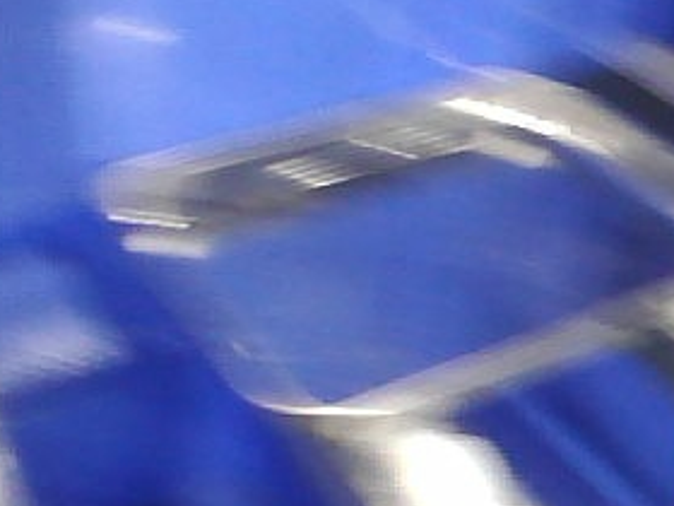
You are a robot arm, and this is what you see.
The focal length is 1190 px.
The distance from the camera to point column 398, row 6 is 526 mm.
Measured from the camera, point column 494, row 157 is 544 mm away.
Of the two, point column 458, row 290 and point column 547, row 165, the farther is point column 547, row 165.
Point column 646, row 140 and point column 116, row 95 differ in depth, and the closer of them is point column 116, row 95.
